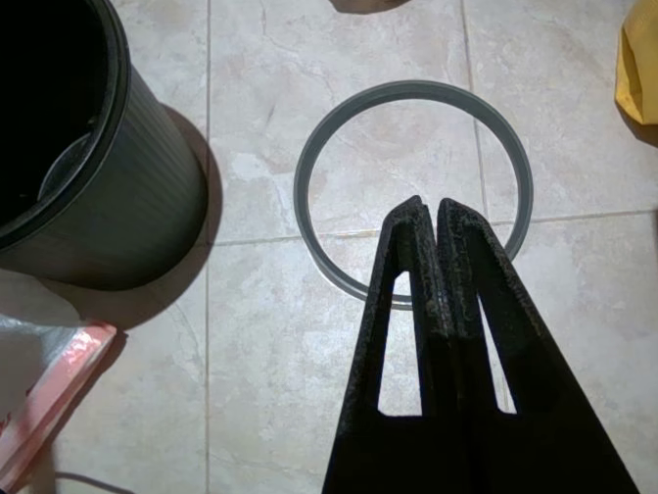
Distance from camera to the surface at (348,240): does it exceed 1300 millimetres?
nope
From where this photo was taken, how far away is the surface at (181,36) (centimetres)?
Depth: 76.8 centimetres.
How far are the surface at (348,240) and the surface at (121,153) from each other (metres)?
Roughly 0.272 metres in a straight line.
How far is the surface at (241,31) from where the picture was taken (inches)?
That's 29.8 inches.
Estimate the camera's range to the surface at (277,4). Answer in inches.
Close to 29.8 inches.
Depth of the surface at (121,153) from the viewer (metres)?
Around 0.489 metres.
